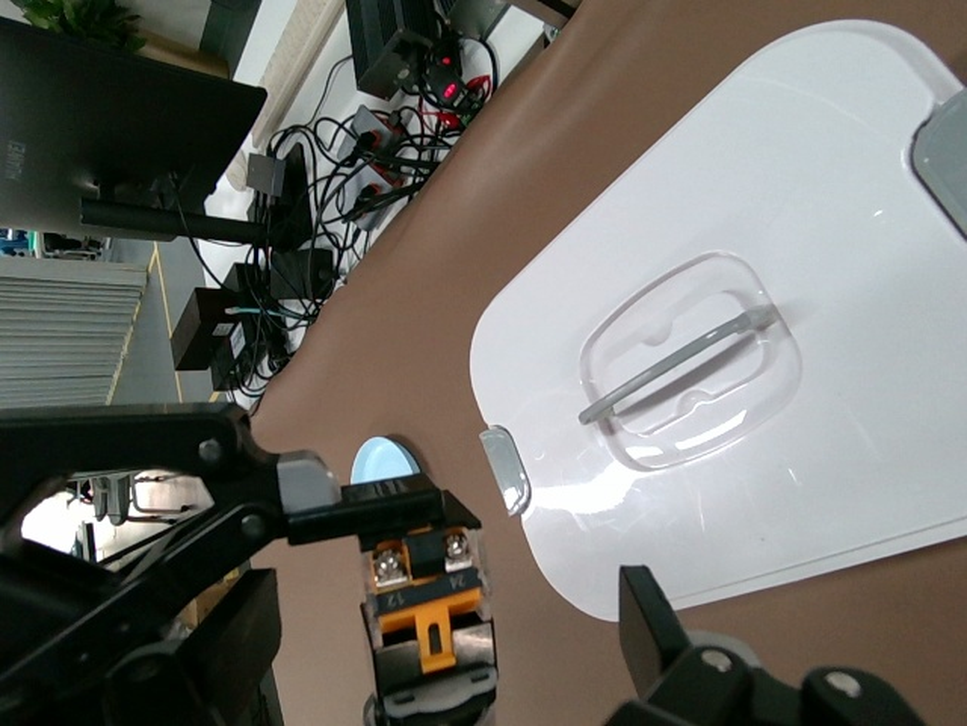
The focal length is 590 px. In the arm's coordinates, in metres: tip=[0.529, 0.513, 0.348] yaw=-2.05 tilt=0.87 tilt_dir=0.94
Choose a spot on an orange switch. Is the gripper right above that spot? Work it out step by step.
Orange switch: pixel (431, 598)
Going straight down, the gripper lands at: (759, 481)
Gap right in the picture ≈ 0.022 m (measured in the arm's xy plane; from this camera angle, the point appears left of the landing spot)
Gap up in the picture ≈ 0.007 m (measured in the arm's xy plane; from this camera angle, the point appears below the landing spot)
Picture right, in the arm's axes = (cos(yaw), sin(yaw)) = (cos(-2.05), sin(-2.05)) = (-0.461, -0.887)
Picture up, in the arm's axes = (-sin(yaw), cos(yaw)) = (0.887, -0.461)
Move = gap right * picture right + gap up * picture up = 0.022 * (-0.461, -0.887) + 0.007 * (0.887, -0.461) = (-0.004, -0.023) m
Goal = tip + move = (0.529, 0.513) + (-0.004, -0.023) = (0.525, 0.490) m
Distance to move = sqrt((-0.004)^2 + (-0.023)^2) = 0.023 m
Lined up (within 0.02 m)? 0.023 >= 0.02, so no
